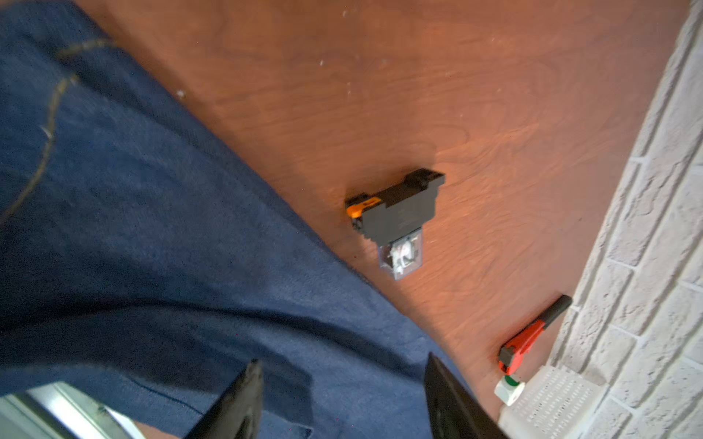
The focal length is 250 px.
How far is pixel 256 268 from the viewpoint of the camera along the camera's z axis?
0.448ft

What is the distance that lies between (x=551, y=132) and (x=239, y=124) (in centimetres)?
31.5

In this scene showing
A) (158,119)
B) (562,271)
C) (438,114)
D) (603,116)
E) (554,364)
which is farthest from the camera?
(554,364)

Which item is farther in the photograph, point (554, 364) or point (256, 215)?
point (554, 364)

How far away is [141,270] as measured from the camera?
0.367 ft

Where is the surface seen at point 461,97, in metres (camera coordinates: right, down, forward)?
(0.087, -0.091, 0.184)

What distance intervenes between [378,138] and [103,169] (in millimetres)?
135

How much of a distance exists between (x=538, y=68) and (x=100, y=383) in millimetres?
361

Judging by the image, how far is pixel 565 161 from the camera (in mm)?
305

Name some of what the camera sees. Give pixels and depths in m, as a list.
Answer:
- denim (152, 247): 0.109 m

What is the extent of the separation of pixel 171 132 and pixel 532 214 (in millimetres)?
373

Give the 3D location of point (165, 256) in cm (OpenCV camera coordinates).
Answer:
(-8.3, 1.2, 11.3)

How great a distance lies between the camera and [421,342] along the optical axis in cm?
24.2

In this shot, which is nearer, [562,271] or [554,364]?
[562,271]

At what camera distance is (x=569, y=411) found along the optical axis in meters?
0.53

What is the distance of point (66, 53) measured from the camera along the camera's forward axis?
80mm

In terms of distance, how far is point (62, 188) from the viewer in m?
0.09

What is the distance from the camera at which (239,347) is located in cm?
14.9
